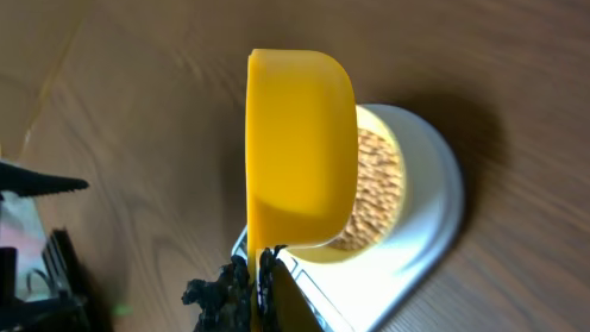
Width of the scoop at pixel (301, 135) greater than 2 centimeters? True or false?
true
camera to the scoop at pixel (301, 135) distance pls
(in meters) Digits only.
0.101
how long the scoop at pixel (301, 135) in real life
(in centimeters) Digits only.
5.6
